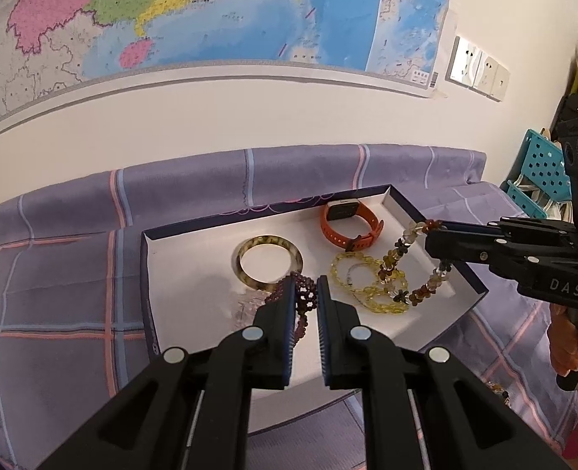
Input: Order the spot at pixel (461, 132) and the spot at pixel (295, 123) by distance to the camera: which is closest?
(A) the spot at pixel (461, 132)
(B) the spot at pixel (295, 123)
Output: (B) the spot at pixel (295, 123)
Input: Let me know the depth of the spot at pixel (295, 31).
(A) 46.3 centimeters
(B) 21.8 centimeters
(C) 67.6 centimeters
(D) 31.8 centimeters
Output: (B) 21.8 centimeters
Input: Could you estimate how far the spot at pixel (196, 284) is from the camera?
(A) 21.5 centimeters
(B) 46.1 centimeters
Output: (A) 21.5 centimeters
